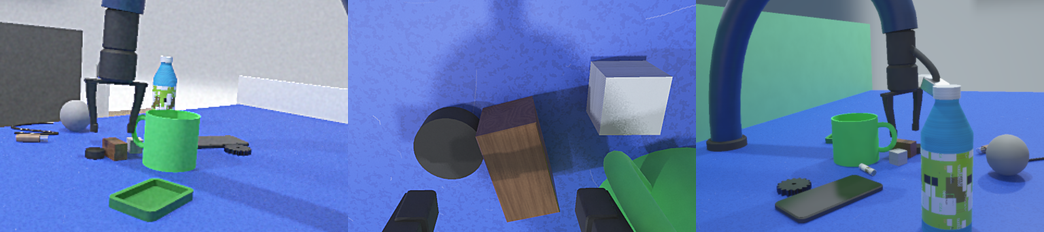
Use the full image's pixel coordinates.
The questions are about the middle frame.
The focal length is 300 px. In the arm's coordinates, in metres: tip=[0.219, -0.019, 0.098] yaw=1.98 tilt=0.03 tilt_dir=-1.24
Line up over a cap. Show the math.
Cap: at (448, 143)
Where the gripper would land: (507, 177)
Offset right in the image ~ -0.027 m
Offset up in the image ~ 0.007 m
Image right, in the arm's axes = (cos(yaw), sin(yaw)) = (cos(1.98), sin(1.98)) = (-0.398, 0.917)
Image up, in the arm's axes = (-sin(yaw), cos(yaw)) = (-0.917, -0.398)
Move = offset right * image right + offset up * image up = -0.027 * (-0.398, 0.917) + 0.007 * (-0.917, -0.398) = (0.004, -0.028) m
New position = tip + move = (0.219, -0.019) + (0.004, -0.028) = (0.223, -0.047) m
Length of the move = sqrt(0.004**2 + (-0.028)**2) = 0.028 m
Lined up before moving (within 0.02 m)? 0.028 >= 0.02, so no
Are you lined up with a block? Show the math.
Block: at (517, 159)
Where the gripper would land: (507, 177)
Offset right in the image ~ 0.004 m
Offset up in the image ~ 0.009 m
Image right, in the arm's axes = (cos(yaw), sin(yaw)) = (cos(1.98), sin(1.98)) = (-0.398, 0.917)
Image up, in the arm's axes = (-sin(yaw), cos(yaw)) = (-0.917, -0.398)
Move = offset right * image right + offset up * image up = 0.004 * (-0.398, 0.917) + 0.009 * (-0.917, -0.398) = (-0.010, 0.000) m
New position = tip + move = (0.219, -0.019) + (-0.010, 0.000) = (0.209, -0.019) m
Length of the move = sqrt((-0.010)**2 + 0.000**2) = 0.010 m
Lined up (within 0.02 m)? 0.010 < 0.02, so yes
